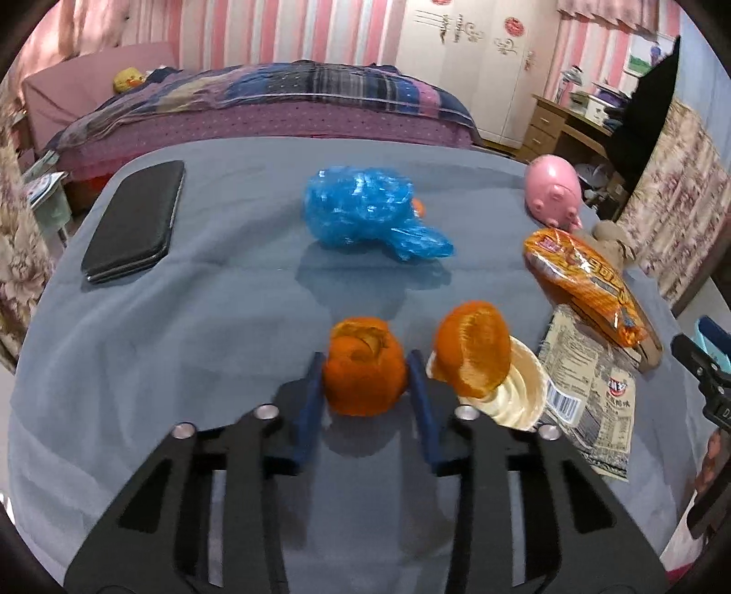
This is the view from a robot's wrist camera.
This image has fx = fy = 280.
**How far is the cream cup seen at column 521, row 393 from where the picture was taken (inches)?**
Roughly 4.5 in

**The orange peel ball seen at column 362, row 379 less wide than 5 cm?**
Yep

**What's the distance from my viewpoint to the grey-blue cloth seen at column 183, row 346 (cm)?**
Roughly 12.3 cm

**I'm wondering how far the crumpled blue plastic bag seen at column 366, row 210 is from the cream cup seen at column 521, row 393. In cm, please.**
Roughly 12.6 cm

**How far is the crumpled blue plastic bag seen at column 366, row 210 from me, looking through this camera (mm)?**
Roughly 153 mm

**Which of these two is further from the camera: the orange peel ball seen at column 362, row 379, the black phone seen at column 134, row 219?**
The black phone

